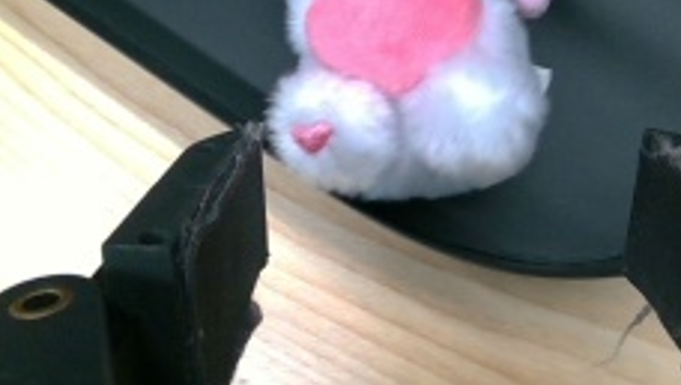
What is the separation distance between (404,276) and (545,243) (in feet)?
0.115

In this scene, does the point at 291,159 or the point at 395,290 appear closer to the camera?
the point at 291,159

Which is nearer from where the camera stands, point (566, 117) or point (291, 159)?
point (291, 159)

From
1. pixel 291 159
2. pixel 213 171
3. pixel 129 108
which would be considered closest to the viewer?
pixel 213 171

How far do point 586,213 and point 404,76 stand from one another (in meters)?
0.067

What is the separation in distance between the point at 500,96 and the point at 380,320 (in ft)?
0.232

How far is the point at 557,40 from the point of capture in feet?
0.512

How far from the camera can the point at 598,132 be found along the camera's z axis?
0.154m

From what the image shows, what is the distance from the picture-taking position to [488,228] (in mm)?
157

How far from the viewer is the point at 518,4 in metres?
0.128

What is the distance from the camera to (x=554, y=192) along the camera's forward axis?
0.508ft

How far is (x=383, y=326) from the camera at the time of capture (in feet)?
0.528

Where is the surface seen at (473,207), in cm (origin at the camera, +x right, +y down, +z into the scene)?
(3.3, 0.4, 15.8)

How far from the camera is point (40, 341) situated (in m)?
0.064

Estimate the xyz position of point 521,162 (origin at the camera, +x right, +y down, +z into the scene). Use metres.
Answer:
(0.033, -0.006, 0.117)

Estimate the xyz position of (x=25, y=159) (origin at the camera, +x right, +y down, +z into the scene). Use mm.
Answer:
(-83, -9, 180)

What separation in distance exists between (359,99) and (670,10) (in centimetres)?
9.1

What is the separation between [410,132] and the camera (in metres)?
0.117

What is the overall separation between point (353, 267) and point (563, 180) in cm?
5.6

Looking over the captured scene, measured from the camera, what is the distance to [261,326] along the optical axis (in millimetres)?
166

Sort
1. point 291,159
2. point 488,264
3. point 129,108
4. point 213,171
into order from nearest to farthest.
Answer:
point 213,171 → point 291,159 → point 488,264 → point 129,108

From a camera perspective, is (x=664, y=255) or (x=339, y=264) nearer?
(x=664, y=255)
